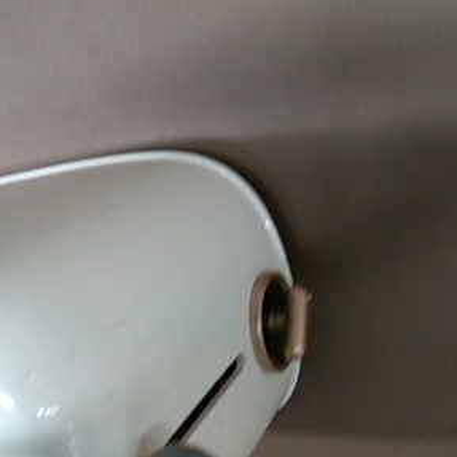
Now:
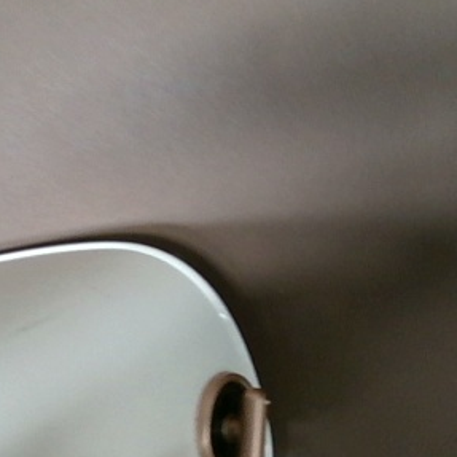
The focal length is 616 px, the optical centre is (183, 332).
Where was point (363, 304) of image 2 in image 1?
[395, 213]
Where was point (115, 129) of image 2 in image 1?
[166, 45]
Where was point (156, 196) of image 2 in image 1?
[202, 112]
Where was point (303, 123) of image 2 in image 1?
[353, 39]
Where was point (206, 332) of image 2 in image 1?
[254, 233]
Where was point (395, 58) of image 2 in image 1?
out of view
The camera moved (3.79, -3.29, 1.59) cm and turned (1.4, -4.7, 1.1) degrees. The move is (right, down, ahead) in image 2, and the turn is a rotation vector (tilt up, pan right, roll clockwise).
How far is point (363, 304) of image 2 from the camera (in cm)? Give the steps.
Same point in image 1: (395, 213)
Lens distortion: small
Without the rotation = (395, 213) rotated by (-1.4, 4.7, -1.1) degrees = (450, 220)
Disparity in x = 450 − 363 = 87 px
Pixels from centre = 450 − 183 = 267 px
Depth = (focal length × move right − pixels from centre × move ahead) ÷ disparity = (616 × 3.79 − 267 × 1.59) ÷ 87 = (2334.64 − 424.53) ÷ 87 = 1910.11 ÷ 87 = 22.0 cm
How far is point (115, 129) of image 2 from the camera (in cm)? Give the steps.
Same point in image 1: (166, 45)
Lens distortion: small
Without the rotation = (166, 45) rotated by (-1.4, 4.7, -1.1) degrees = (211, 63)
Disparity in x = 211 − 115 = 96 px
Pixels from centre = 211 − 183 = 28 px
Depth = (focal length × move right − pixels from centre × move ahead) ÷ disparity = (616 × 3.79 − 28 × 1.59) ÷ 96 = (2334.64 − 44.52) ÷ 96 = 2290.12 ÷ 96 = 23.9 cm
